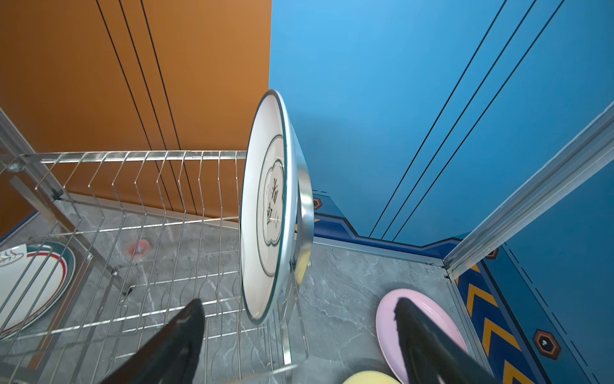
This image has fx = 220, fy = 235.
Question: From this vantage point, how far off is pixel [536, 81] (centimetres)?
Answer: Maybe 35.1 centimetres.

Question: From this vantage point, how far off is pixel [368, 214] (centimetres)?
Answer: Maybe 58.6 centimetres.

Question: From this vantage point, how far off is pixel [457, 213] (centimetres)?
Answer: Maybe 55.2 centimetres.

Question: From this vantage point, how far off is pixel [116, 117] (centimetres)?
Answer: Maybe 46.7 centimetres.

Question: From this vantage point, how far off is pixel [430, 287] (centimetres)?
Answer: Maybe 57.8 centimetres.

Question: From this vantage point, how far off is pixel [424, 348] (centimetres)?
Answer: Maybe 7.3 centimetres.

